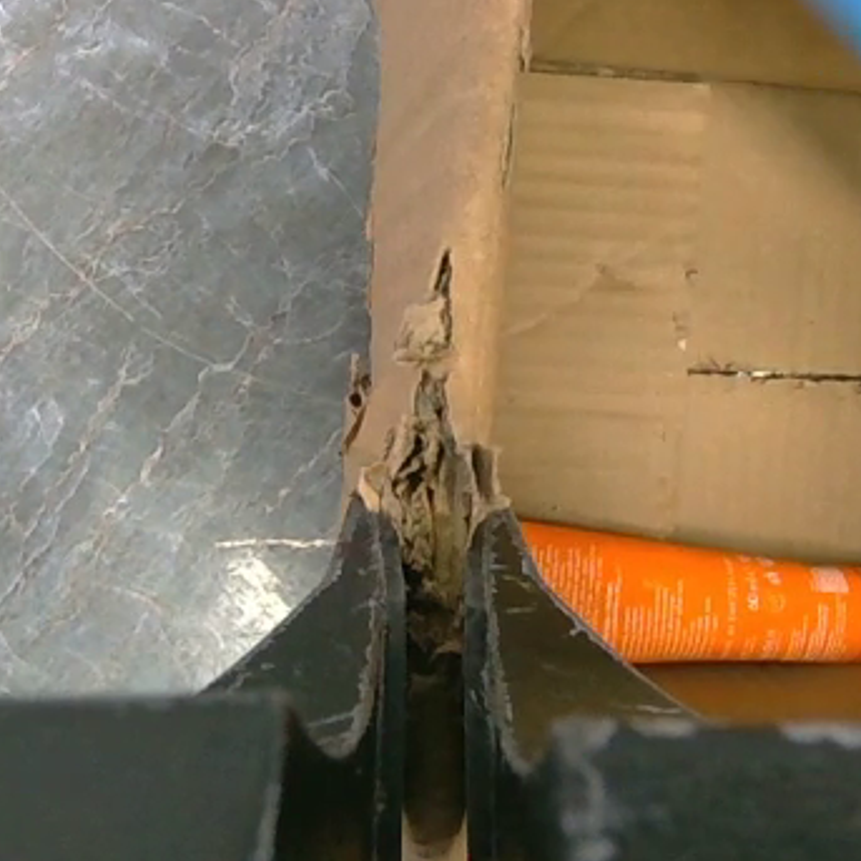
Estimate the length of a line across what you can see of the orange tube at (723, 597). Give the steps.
Actual size ≈ 3.1 cm
Edges: (716, 657), (730, 553)
Size in pixels = √((730 - 716)² + (657 - 553)²) = 105 px
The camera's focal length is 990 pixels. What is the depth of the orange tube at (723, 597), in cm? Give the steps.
Distance = focal length · actual size / size in pixels = 990 · 3.1 / 105 = 29.2 cm
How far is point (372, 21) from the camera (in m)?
0.326
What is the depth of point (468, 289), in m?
0.122
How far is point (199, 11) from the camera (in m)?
0.321
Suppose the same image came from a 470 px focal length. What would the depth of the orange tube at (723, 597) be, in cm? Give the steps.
Distance = focal length · actual size / size in pixels = 470 · 3.1 / 105 = 13.9 cm
